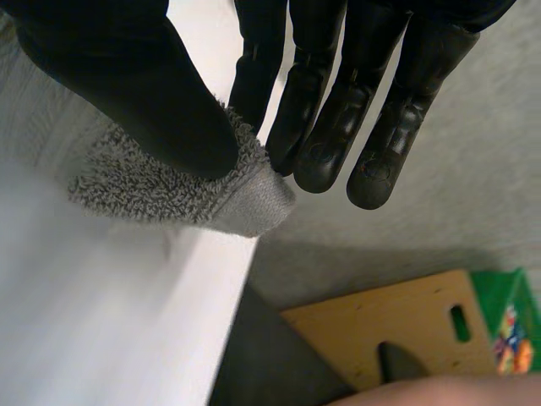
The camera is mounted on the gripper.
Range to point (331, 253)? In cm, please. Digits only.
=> 92.7
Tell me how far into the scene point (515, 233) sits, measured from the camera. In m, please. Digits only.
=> 0.761
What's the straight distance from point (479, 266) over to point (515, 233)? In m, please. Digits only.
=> 0.131
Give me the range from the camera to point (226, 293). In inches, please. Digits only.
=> 12.2
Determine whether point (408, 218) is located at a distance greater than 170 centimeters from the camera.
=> No
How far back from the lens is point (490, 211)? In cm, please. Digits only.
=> 73.2
